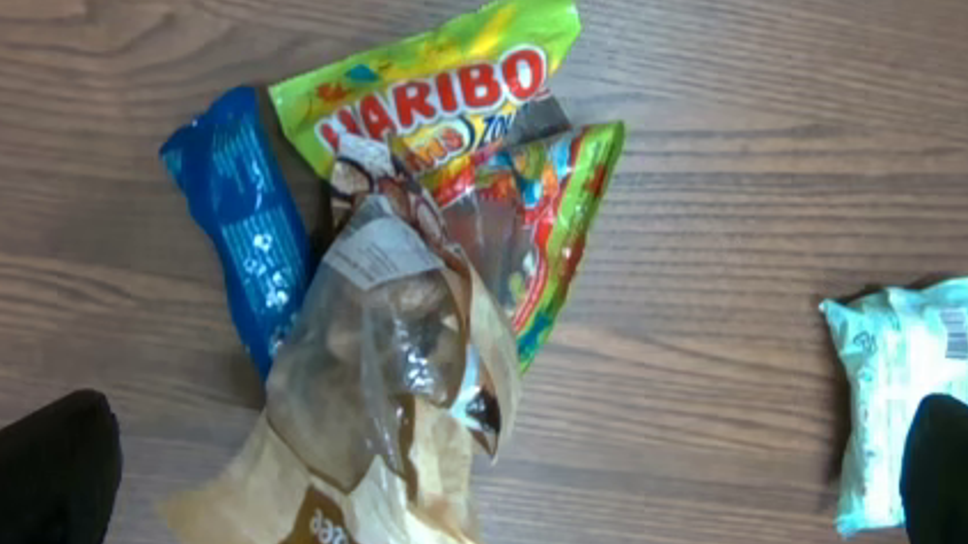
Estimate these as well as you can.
Relative to the gripper, is the blue packet at (214, 150) on the left? Answer yes or no. yes
Tell me the sideways offset of the brown packet at (338, 503) relative to the end effector. [cm] Reply in plain English. Measured left/right from the fingertips, the brown packet at (338, 503) sits 5.9cm left.
fingertips to the pale green packet at (907, 333), forward component along the tool axis only in cm? Reply in plain English. Projected onto the approach axis, the distance from the fingertips to the pale green packet at (907, 333) comes to 22.1cm.
Up-down offset from the TCP line to the brown packet at (338, 503), per the wrist camera in cm? Reply in plain English. In the wrist camera image, the vertical offset of the brown packet at (338, 503) from the gripper's pointing line is 15.5cm down.
Before grasping the pale green packet at (907, 333), should you move the gripper right? Answer yes or no. yes
